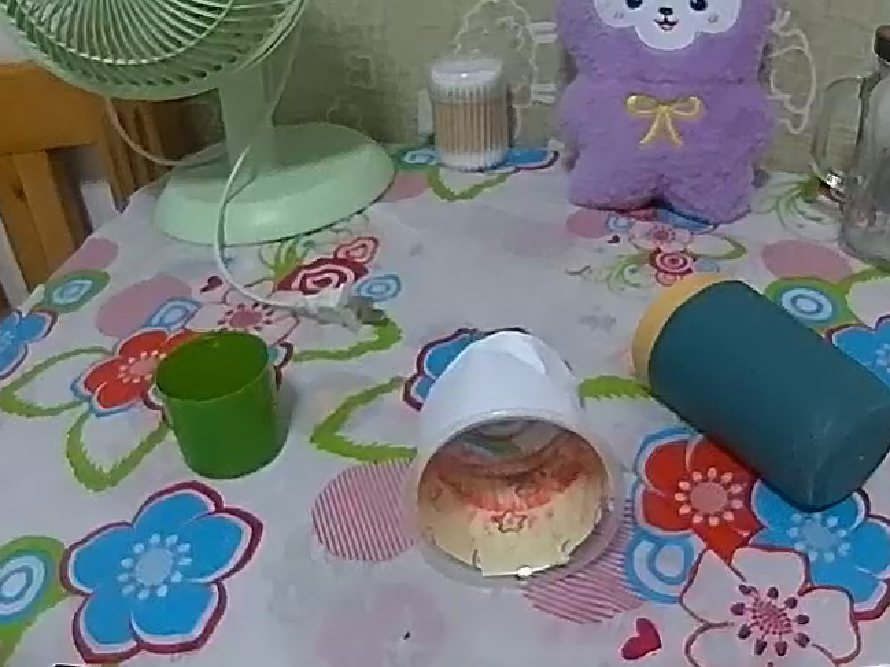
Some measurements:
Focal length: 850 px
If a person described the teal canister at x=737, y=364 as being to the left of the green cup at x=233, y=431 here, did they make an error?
yes
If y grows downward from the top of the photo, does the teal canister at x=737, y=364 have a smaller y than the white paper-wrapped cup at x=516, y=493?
yes
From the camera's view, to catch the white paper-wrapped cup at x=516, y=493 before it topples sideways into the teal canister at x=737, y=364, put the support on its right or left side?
right
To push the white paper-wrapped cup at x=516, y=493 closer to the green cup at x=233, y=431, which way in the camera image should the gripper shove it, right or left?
left
